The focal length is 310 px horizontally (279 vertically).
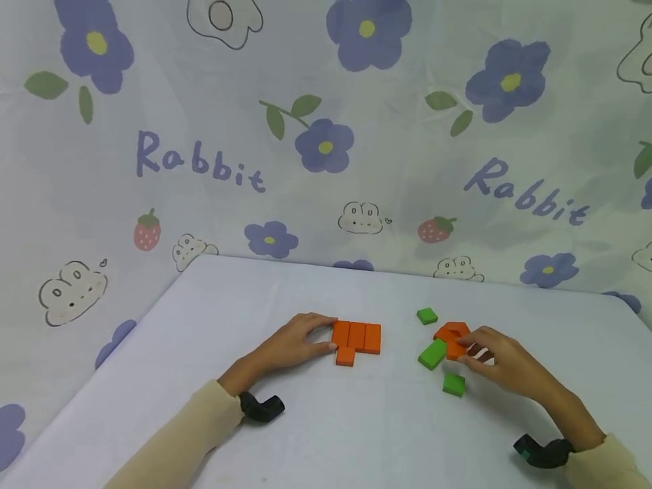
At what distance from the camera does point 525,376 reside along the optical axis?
0.389 metres

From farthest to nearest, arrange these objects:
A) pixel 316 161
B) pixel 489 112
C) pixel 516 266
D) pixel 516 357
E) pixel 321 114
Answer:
pixel 516 266
pixel 316 161
pixel 321 114
pixel 489 112
pixel 516 357

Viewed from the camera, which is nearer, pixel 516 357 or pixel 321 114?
pixel 516 357

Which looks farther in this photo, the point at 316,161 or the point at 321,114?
the point at 316,161

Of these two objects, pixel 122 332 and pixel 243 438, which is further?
pixel 122 332

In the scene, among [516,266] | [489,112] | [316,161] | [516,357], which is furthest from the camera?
[516,266]

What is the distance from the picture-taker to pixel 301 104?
52.6cm

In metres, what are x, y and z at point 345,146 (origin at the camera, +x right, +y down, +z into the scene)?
(0.035, -0.193, 0.559)

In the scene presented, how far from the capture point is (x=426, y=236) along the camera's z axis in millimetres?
643

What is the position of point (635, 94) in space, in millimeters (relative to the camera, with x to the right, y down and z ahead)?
(457, -248, 412)

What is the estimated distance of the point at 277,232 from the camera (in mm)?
709

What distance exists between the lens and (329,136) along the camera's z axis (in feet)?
1.806

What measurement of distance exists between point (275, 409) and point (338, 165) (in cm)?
45.0

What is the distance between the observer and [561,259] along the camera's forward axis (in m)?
0.620

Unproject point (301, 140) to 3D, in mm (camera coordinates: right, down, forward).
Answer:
(-41, -204, 566)

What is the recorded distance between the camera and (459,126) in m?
0.483

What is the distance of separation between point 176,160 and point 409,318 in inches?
21.44

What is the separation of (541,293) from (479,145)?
1.378 ft

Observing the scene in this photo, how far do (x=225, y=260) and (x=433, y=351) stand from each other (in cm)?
51.7

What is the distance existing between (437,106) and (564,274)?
0.508 metres

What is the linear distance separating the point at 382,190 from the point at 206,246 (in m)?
0.438

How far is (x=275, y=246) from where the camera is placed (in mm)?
739

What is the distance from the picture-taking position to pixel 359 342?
551 mm
